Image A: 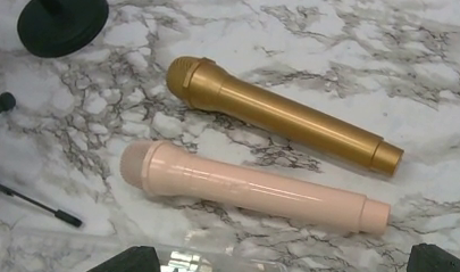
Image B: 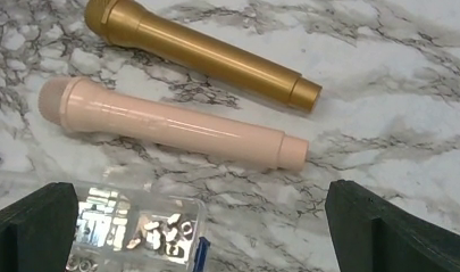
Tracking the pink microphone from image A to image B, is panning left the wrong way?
no
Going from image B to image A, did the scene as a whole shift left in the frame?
no
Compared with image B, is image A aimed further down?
no
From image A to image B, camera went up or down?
down
